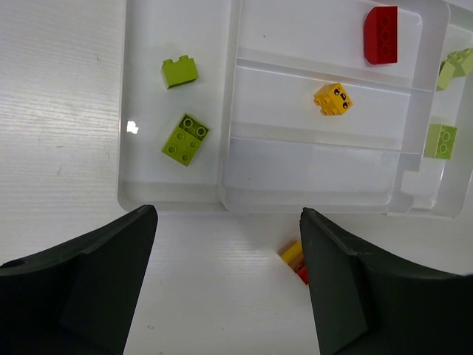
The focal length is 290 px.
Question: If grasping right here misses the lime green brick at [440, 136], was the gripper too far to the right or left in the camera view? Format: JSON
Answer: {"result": "left"}

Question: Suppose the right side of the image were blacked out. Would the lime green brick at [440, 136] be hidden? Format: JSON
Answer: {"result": "yes"}

